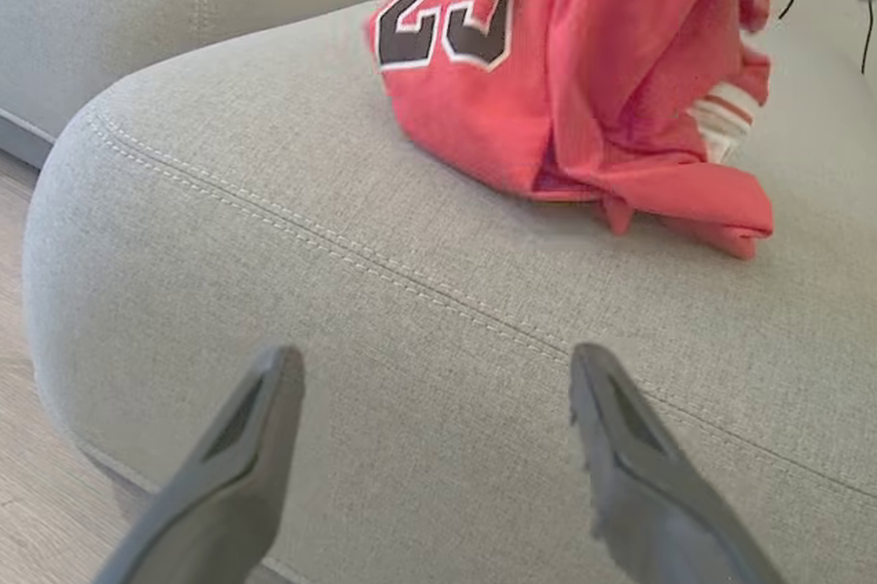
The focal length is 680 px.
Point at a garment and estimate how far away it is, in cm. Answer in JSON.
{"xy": [559, 39], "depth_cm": 28.3}
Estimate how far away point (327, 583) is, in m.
0.382
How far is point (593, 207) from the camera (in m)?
0.346
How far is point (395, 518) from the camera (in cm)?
33.2
